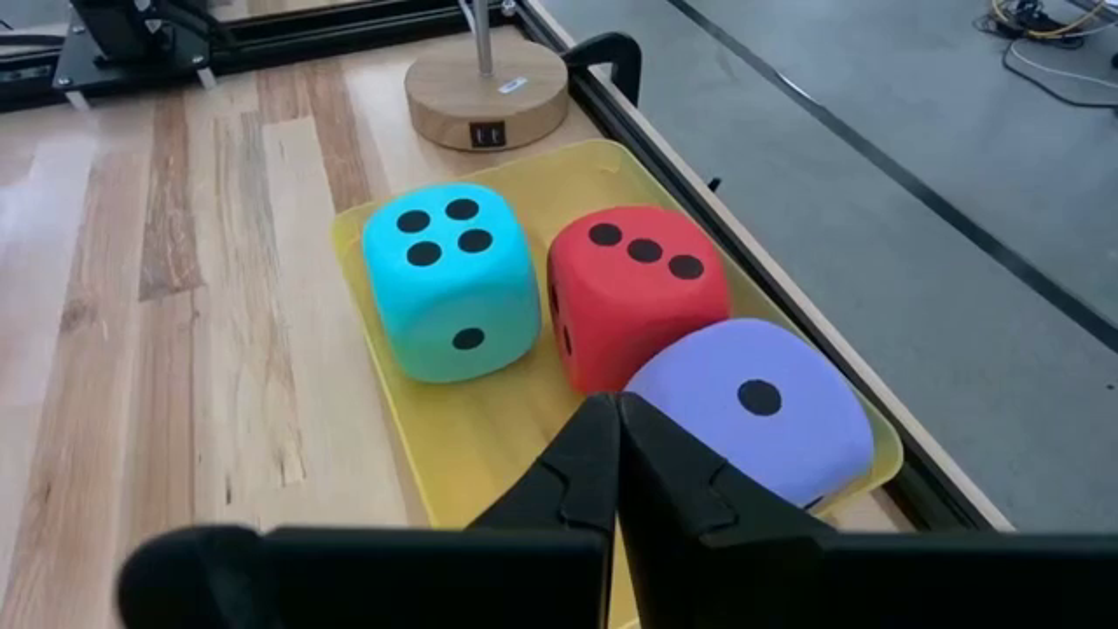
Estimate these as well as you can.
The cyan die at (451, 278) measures 7.9 cm across.
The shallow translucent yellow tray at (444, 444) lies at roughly 30.2 cm from the camera.
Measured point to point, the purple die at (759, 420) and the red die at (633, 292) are 7.9 cm apart.
